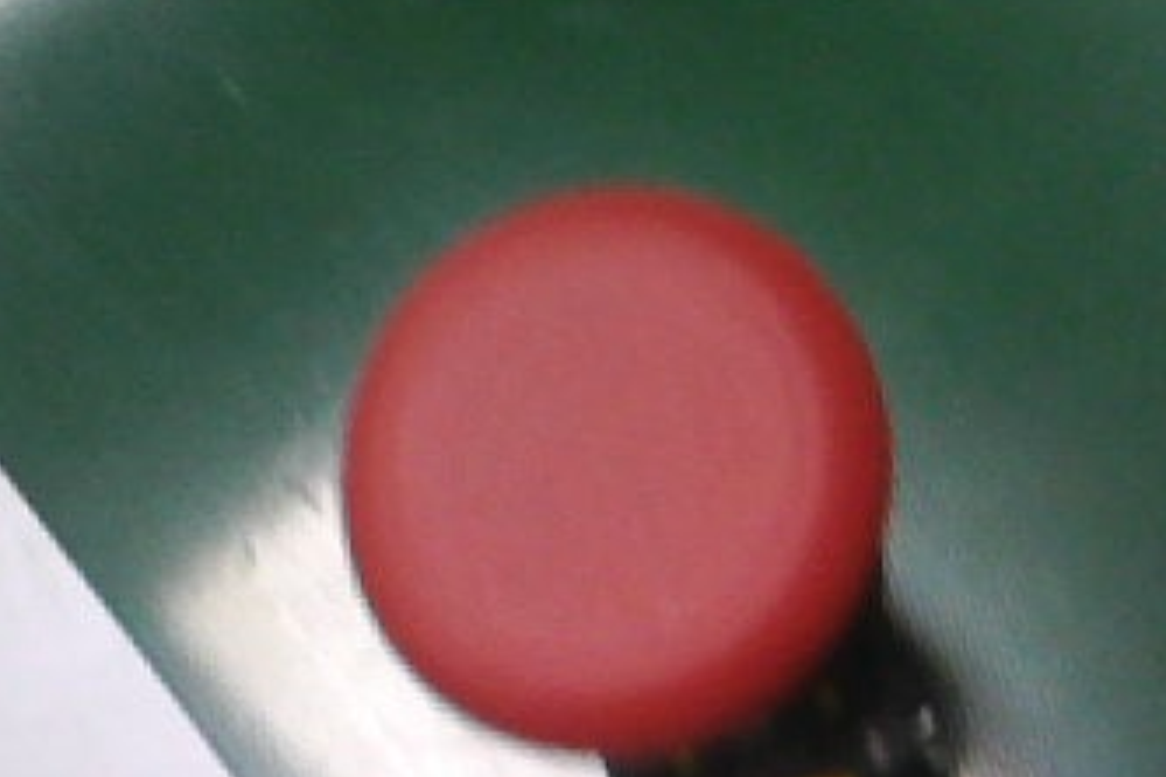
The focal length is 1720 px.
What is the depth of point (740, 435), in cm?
11.0
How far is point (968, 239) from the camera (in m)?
0.195
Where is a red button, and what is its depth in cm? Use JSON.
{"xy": [621, 428], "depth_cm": 11.1}
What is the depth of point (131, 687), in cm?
27.8
